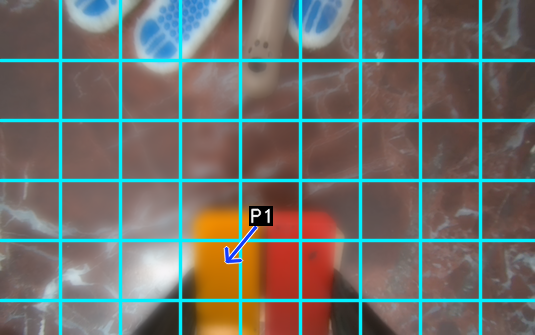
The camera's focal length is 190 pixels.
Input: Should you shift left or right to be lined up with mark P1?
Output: The answer is left.
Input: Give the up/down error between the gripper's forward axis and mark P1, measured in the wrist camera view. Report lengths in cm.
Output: Just 2 centimetres up.
